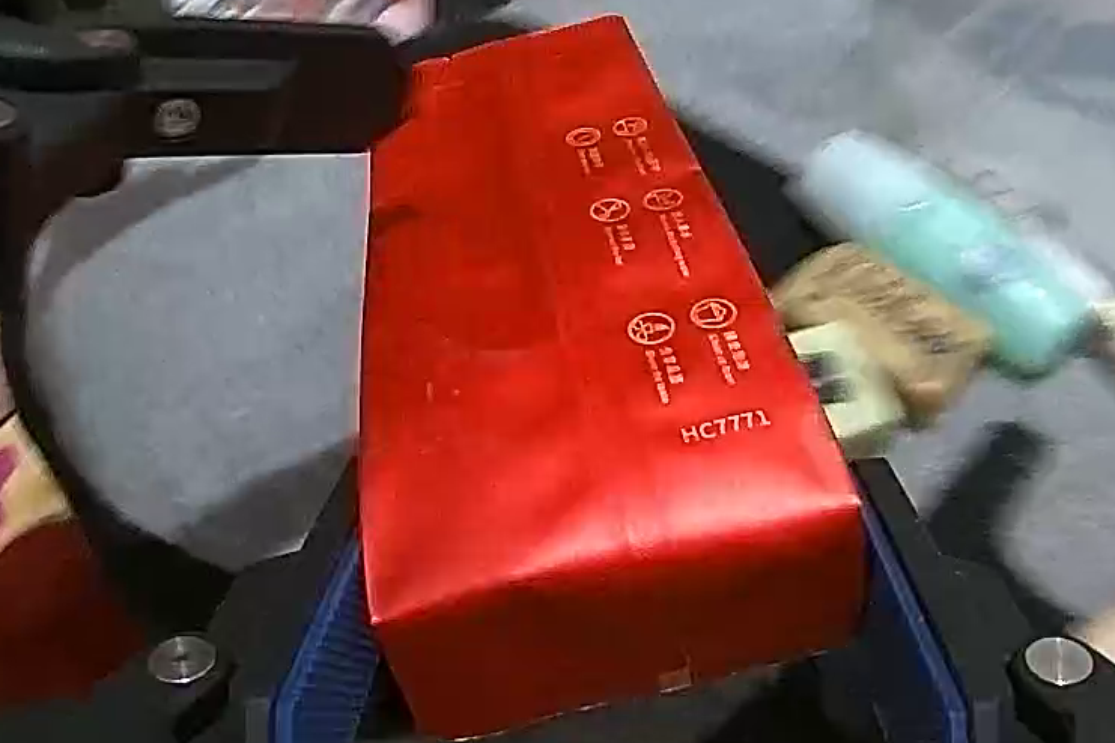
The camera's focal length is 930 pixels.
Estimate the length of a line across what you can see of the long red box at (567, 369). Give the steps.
Actual size ≈ 5.3 cm
Endpoints: (360, 418), (776, 321)
Size in pixels = √((776 − 360)² + (418 − 321)²) = 427 px
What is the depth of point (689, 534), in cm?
9.3
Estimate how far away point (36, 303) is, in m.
0.210
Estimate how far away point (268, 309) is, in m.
0.202
